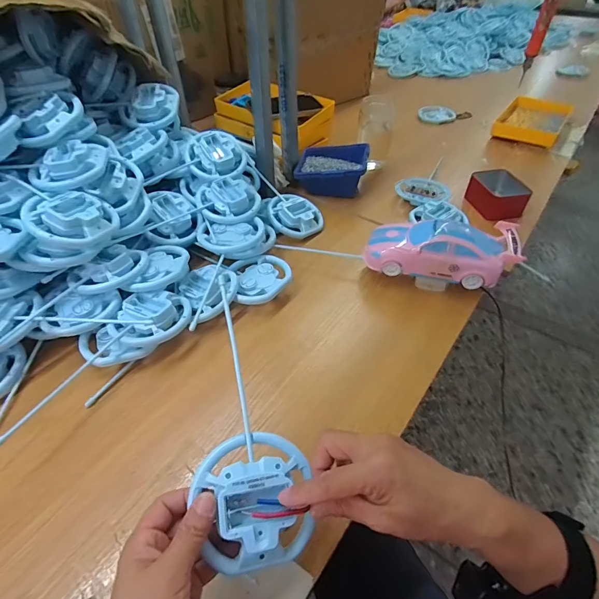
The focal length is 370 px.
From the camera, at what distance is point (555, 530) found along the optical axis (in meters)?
0.28

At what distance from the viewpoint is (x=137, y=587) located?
0.24m

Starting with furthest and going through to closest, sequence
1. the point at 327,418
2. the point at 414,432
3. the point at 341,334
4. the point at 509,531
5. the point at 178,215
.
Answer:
the point at 414,432, the point at 178,215, the point at 341,334, the point at 327,418, the point at 509,531

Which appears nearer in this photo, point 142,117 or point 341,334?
point 341,334

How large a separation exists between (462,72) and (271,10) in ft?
2.91

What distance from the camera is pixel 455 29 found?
1362 millimetres

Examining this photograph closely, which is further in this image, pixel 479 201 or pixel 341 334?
pixel 479 201

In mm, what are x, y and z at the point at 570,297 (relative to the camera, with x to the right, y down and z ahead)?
(1059, -9, 1443)

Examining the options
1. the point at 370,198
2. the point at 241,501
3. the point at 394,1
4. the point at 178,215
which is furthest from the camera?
the point at 394,1

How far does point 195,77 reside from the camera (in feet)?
3.15

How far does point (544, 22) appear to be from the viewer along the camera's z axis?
825 millimetres

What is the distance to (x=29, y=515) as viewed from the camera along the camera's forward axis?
374 mm

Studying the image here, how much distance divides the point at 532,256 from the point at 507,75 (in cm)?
78.3

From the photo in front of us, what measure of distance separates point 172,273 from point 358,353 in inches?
11.01

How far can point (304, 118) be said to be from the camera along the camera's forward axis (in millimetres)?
831

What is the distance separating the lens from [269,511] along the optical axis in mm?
287

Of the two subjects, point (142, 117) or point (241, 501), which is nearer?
point (241, 501)

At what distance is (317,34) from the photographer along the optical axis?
89.6 cm

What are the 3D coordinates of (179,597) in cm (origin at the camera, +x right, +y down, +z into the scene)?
(-8.0, 19.8, 24.6)

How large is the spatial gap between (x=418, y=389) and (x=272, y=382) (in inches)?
7.07

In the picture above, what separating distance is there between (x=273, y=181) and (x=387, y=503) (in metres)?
0.60

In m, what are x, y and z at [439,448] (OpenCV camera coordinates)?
(0.429, 0.457, 1.128)

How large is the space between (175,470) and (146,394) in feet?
0.36
